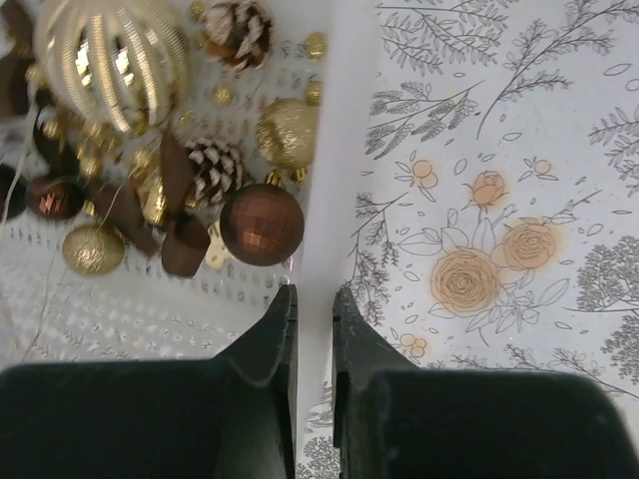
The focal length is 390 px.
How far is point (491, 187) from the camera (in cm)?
22.0
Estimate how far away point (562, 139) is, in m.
0.206
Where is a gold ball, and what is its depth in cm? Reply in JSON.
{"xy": [92, 248], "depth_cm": 25.0}
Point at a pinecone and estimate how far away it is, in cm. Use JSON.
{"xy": [216, 159], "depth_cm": 21.8}
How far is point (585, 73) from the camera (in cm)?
19.8
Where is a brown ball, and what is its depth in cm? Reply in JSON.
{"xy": [263, 217], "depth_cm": 20.7}
